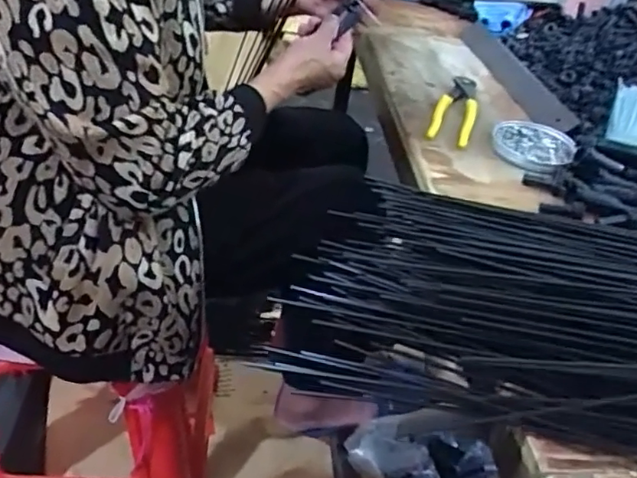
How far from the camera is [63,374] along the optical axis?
674 mm

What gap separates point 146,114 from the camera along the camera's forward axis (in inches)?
20.76

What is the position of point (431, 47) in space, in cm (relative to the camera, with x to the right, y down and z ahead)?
(16.4, -27.9, 85.9)

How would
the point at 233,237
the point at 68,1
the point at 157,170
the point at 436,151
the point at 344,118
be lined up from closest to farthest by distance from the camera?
the point at 68,1 < the point at 157,170 < the point at 436,151 < the point at 233,237 < the point at 344,118

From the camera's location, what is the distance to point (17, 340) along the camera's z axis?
66.4 cm

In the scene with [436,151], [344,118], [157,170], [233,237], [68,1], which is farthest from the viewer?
[344,118]

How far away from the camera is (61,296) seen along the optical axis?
0.61 m

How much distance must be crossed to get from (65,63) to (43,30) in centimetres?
2.8

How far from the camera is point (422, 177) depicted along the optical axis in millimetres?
587

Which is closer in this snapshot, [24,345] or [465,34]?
[24,345]

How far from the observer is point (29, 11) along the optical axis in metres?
0.46

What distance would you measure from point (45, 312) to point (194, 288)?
15.5 centimetres

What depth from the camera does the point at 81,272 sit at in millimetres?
607

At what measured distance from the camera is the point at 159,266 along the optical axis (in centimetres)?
63.0

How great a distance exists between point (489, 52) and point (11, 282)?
0.68m

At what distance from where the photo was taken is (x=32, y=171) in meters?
0.58

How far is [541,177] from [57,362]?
559 millimetres

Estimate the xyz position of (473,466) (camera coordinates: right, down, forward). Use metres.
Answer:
(0.244, 0.359, 0.932)

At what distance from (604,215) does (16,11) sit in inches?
20.69

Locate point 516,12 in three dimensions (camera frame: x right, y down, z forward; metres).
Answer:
(0.316, -0.362, 0.945)

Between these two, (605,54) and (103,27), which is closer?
(103,27)

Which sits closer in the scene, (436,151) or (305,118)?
(436,151)

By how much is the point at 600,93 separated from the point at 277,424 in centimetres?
79.1
